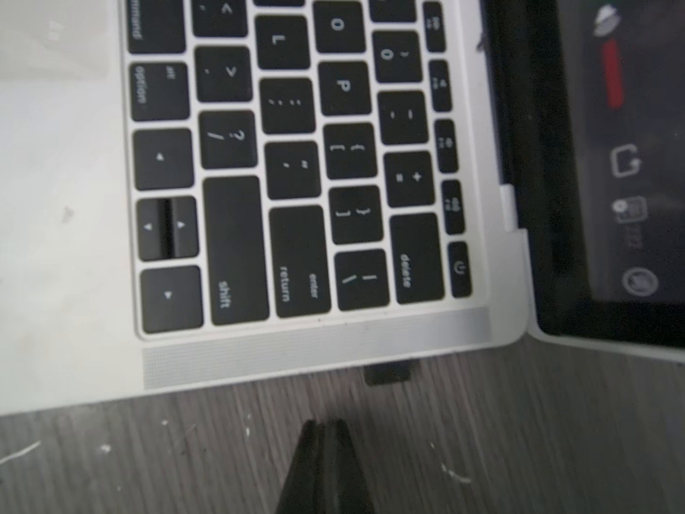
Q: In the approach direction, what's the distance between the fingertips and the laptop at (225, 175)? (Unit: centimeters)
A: 3.0
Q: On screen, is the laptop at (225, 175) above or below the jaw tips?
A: above
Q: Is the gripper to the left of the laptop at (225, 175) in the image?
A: no
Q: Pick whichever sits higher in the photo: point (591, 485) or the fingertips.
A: the fingertips
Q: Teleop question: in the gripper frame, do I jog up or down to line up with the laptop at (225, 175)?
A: up
